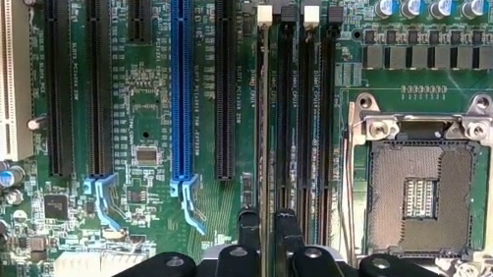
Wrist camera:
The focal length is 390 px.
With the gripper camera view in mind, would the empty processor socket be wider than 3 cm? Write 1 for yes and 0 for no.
1
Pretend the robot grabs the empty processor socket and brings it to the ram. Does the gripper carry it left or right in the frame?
left
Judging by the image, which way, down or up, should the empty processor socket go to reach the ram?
up
